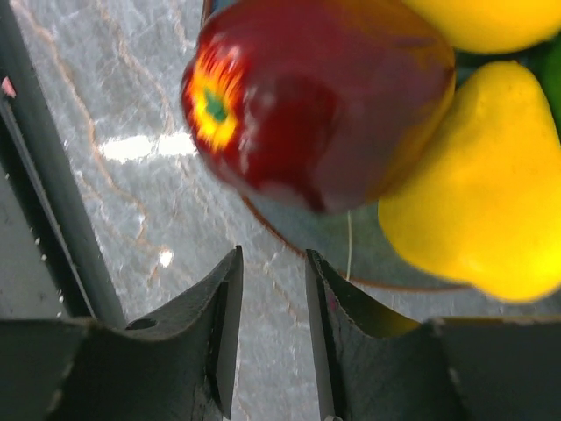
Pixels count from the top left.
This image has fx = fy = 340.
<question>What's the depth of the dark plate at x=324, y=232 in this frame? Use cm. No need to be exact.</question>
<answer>18 centimetres</answer>
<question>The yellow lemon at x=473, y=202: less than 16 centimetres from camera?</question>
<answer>yes</answer>
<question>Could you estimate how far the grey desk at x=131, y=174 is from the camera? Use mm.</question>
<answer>187 millimetres</answer>
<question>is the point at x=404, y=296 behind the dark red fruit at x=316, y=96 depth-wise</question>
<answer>yes</answer>
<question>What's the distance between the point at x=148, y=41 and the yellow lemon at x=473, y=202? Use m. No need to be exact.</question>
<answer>0.15 metres</answer>
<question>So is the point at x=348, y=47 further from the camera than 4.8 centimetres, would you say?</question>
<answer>yes</answer>
